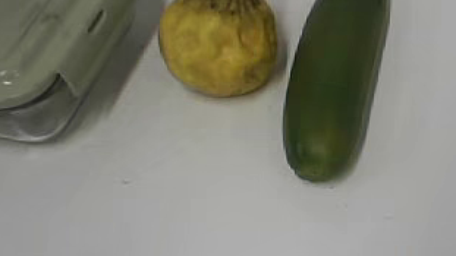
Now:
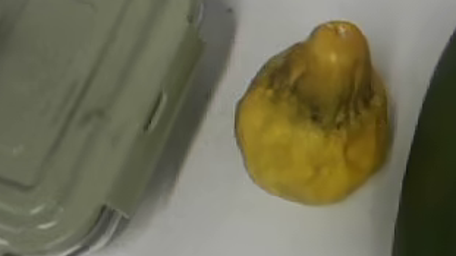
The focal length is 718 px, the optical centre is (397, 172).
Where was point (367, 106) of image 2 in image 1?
[255, 7]
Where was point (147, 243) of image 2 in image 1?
[90, 136]
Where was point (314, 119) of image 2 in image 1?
[213, 6]
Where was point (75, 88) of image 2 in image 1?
[38, 6]
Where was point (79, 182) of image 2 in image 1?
[38, 57]
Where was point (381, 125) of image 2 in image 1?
[269, 26]
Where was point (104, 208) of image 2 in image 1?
[57, 77]
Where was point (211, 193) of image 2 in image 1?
[143, 102]
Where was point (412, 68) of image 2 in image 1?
[299, 18]
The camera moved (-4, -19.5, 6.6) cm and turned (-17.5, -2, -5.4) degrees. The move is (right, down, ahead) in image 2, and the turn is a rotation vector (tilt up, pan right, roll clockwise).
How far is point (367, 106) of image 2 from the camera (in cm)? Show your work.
In image 1: (255, 7)
Lens distortion: small
Corrected for the turn = (255, 7) rotated by (17.5, 2, 5.4) degrees = (293, -262)
Disparity in y = -262 − 106 = -368 px
Pixels from centre = -262 − 172 = -434 px
Depth = (focal length × move down − pixels from centre × move ahead) ÷ disparity = (718 × (-19.5) − (-434) × 6.6) ÷ (-368) = (-14001 − (-2864.4)) ÷ (-368) = -11136.6 ÷ (-368) = 30.3 cm
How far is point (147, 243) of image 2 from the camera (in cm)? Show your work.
In image 1: (90, 136)
Lens distortion: small
Corrected for the turn = (90, 136) rotated by (17.5, 2, 5.4) degrees = (114, -122)
Disparity in y = -122 − 243 = -365 px
Pixels from centre = -122 − 172 = -294 px
Depth = (focal length × move down − pixels from centre × move ahead) ÷ disparity = (718 × (-19.5) − (-294) × 6.6) ÷ (-365) = (-14001 − (-1940.4)) ÷ (-365) = -12060.6 ÷ (-365) = 33.0 cm
